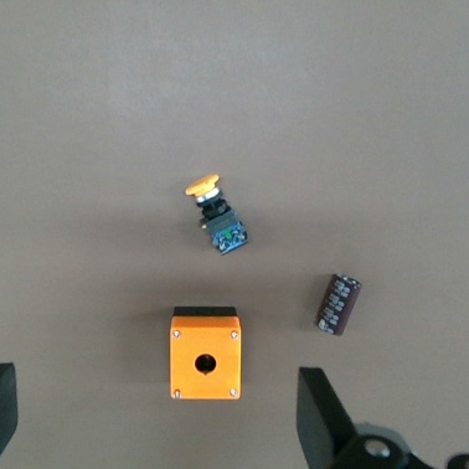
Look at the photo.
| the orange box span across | 7.1 cm |
